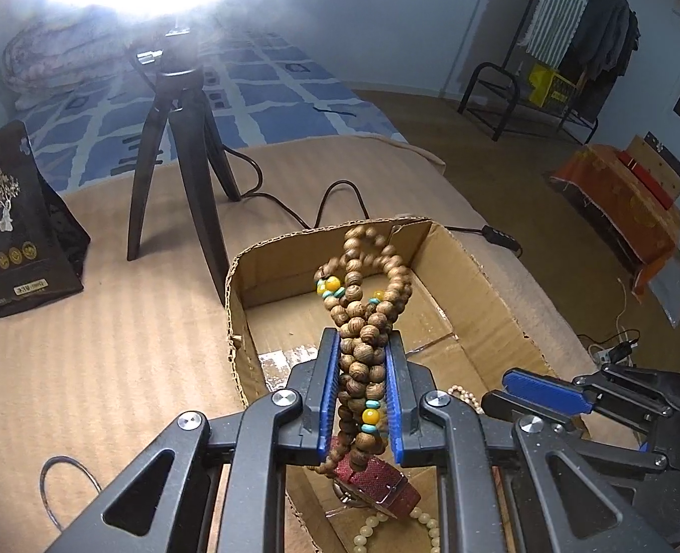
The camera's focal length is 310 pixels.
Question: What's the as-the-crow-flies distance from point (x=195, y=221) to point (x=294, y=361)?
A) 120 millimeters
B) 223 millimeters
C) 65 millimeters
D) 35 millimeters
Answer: A)

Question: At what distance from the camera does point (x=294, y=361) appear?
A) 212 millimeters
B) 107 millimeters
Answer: A)

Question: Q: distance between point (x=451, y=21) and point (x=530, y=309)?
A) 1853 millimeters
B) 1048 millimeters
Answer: A)

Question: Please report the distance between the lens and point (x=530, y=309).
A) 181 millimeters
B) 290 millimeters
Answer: B)

